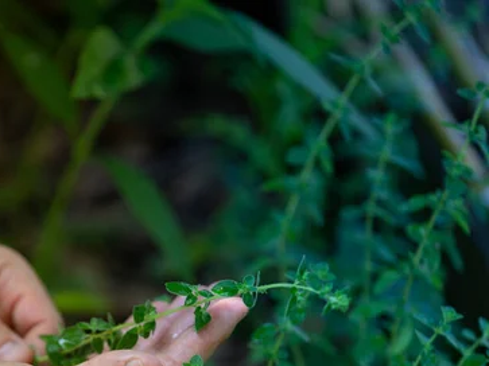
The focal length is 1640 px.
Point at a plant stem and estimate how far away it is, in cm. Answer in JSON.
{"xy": [170, 312], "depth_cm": 80.8}
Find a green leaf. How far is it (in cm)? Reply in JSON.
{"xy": [259, 42], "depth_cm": 105.3}
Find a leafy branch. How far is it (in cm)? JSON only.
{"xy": [148, 316], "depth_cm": 83.0}
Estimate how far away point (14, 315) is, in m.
0.990
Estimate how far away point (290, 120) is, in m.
1.224
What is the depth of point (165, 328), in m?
0.886
